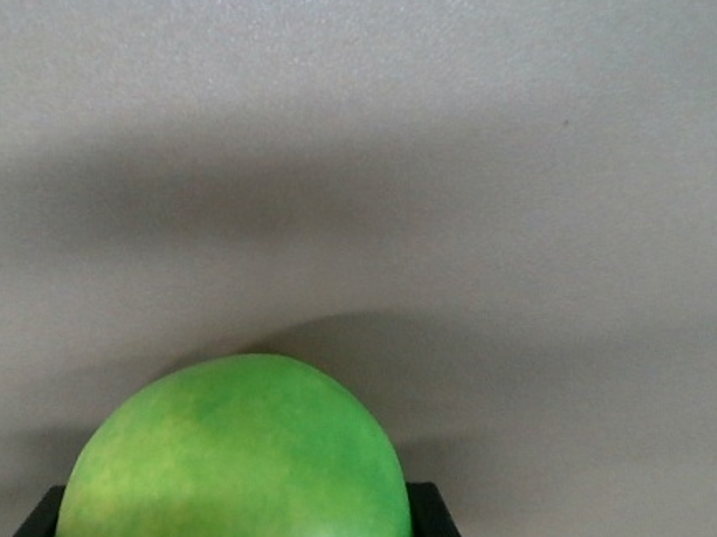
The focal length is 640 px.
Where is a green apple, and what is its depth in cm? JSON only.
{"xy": [237, 516], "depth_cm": 11.4}
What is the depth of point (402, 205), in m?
0.16
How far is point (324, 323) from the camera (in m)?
0.17
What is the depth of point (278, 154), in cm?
15.4
